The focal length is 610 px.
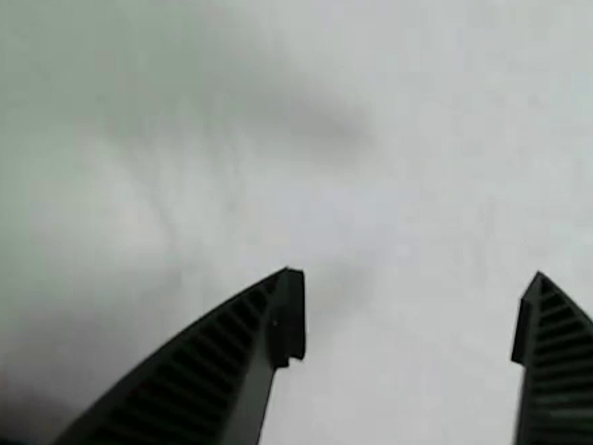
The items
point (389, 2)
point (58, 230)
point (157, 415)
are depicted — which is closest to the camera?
point (157, 415)

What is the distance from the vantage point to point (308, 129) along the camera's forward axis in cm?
15.2

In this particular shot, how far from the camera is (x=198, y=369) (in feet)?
0.335

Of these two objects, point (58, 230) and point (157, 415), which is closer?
point (157, 415)

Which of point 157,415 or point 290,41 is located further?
point 290,41

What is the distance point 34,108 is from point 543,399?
0.130 m

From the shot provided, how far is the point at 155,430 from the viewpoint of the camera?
89 millimetres

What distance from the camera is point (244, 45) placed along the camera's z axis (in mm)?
143

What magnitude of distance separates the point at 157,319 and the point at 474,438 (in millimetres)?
108

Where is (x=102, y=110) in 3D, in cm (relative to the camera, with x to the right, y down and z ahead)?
(-4.7, -2.8, 15.2)

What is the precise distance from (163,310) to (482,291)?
0.091m

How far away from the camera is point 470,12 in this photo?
0.137 meters

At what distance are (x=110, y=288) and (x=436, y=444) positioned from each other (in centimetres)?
11.4

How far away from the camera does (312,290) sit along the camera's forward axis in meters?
0.174

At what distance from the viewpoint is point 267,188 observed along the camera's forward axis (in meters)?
0.160

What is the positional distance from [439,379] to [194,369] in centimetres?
10.7

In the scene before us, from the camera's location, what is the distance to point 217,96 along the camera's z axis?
0.149 metres

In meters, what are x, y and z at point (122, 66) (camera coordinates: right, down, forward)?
(-0.041, -0.037, 0.147)

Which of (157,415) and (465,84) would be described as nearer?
(157,415)

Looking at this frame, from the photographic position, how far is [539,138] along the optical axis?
150mm

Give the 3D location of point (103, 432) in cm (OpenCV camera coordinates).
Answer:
(-2.7, 2.9, 8.8)

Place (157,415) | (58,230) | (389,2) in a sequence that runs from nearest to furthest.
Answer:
(157,415) < (389,2) < (58,230)

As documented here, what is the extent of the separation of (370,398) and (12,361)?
10.8 centimetres
